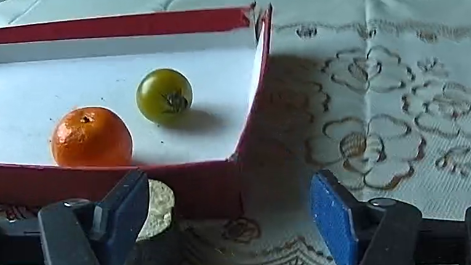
Width-wise, the green tomato comes in at 3.5 cm.
The image puts the shallow red box at a depth of 20.8 cm.
The camera's distance to the tangerine comes out to 22.7 cm.
Taking depth into account, the tangerine located at (92, 137) and the green tomato located at (164, 95) are 5.7 cm apart.
